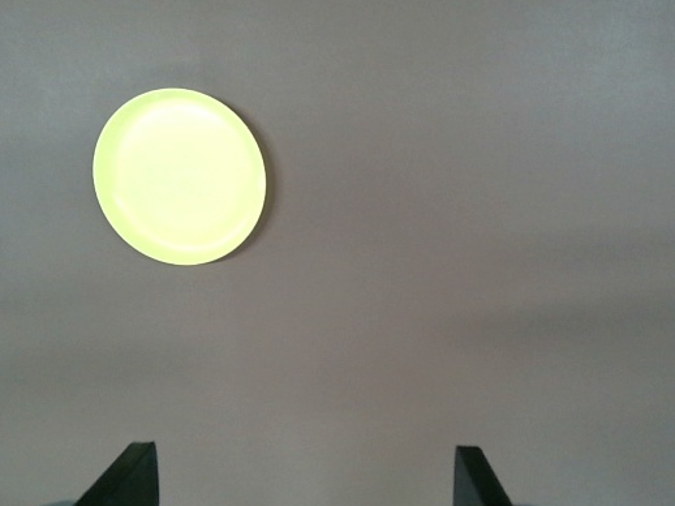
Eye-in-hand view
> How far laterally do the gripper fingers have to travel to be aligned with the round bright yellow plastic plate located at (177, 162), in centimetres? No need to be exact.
Left: 16cm.
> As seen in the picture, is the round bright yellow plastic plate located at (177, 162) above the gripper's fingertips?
Yes.
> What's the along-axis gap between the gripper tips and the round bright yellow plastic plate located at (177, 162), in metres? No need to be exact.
About 0.40m.
